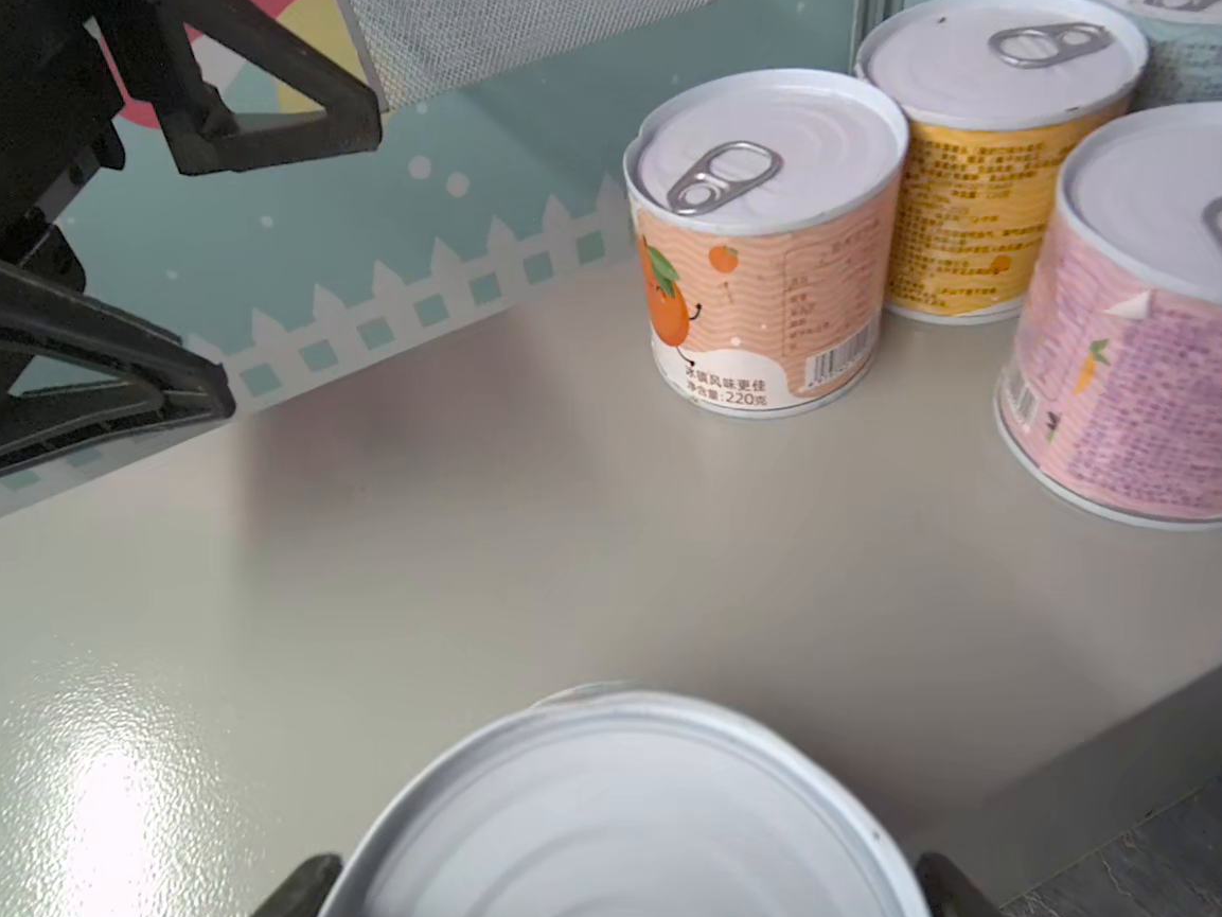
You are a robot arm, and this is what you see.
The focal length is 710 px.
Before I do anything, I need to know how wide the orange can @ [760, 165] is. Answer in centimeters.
6.6
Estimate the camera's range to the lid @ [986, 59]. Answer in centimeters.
20.5
